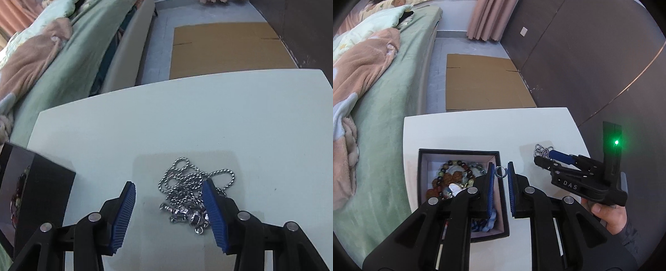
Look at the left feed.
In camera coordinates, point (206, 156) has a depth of 14.1 cm.
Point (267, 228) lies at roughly 6.5 cm from the camera.
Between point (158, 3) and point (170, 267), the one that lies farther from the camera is point (158, 3).
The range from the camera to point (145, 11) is 90.6 cm.
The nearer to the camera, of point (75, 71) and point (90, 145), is point (90, 145).
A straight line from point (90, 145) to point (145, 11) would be 109.1 cm long.
